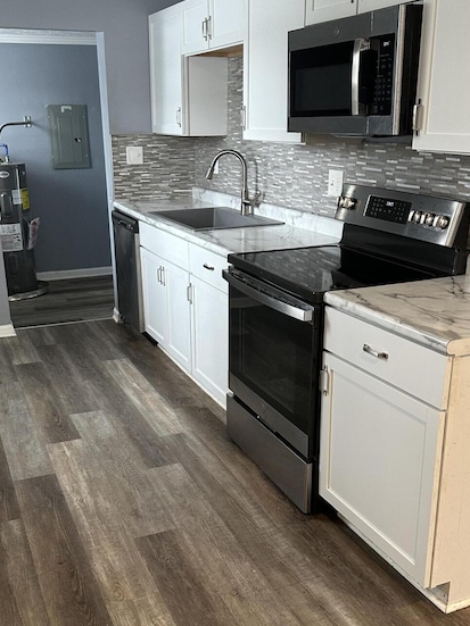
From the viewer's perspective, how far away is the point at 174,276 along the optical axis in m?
3.97

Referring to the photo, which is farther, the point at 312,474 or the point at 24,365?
the point at 24,365

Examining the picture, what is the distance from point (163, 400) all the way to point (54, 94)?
3822 millimetres

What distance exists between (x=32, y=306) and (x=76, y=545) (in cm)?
362

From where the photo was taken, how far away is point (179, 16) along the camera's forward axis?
4.34 m

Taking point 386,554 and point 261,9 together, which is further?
point 261,9

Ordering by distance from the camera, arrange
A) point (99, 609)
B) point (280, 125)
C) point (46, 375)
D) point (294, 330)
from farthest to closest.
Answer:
point (46, 375) > point (280, 125) > point (294, 330) > point (99, 609)

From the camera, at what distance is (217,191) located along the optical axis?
4.82 m

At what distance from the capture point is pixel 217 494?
9.05 ft

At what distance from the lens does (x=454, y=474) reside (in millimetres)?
1968

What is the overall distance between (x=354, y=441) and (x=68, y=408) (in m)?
1.81

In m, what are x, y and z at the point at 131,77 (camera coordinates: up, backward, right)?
(1.65, -4.92, -0.73)

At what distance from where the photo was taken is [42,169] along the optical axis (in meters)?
6.45

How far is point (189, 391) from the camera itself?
3816 millimetres

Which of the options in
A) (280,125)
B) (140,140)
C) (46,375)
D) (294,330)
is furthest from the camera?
(140,140)

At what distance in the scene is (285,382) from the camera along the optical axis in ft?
8.69

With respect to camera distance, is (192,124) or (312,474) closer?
(312,474)

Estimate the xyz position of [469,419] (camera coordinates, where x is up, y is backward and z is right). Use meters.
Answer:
(-0.30, -1.94, 0.65)

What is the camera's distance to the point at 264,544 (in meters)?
2.44

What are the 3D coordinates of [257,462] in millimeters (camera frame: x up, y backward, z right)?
(-643, -2940, 97)

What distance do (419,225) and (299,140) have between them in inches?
28.6

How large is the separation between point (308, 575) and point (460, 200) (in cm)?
145

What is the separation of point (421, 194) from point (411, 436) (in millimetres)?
1105
